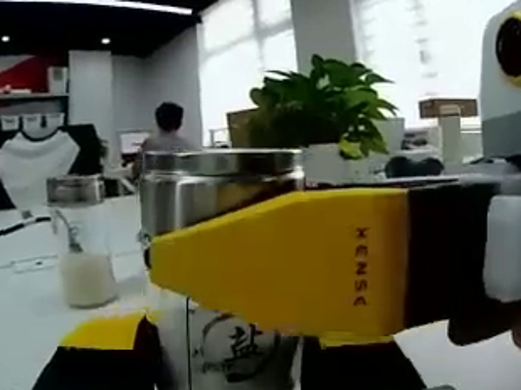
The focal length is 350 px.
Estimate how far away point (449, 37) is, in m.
1.89
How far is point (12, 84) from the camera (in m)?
4.25
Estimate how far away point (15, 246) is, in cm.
49.1
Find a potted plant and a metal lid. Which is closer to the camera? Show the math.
Potted plant: pixel (325, 110), depth ≈ 82.5 cm
Metal lid: pixel (68, 190), depth ≈ 27.8 cm
Comparison: 27.8 < 82.5
Closer: metal lid
